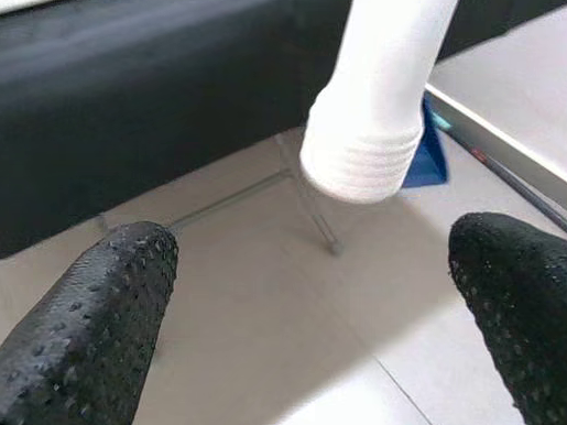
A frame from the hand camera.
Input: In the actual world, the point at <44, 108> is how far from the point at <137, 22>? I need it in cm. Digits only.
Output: 6.4
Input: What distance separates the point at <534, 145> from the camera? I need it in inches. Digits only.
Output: 43.9
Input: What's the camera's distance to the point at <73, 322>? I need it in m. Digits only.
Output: 0.062
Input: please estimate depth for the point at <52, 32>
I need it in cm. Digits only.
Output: 22.0
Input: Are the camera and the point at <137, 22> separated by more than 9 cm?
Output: Yes.
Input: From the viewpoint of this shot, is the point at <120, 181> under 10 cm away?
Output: No.
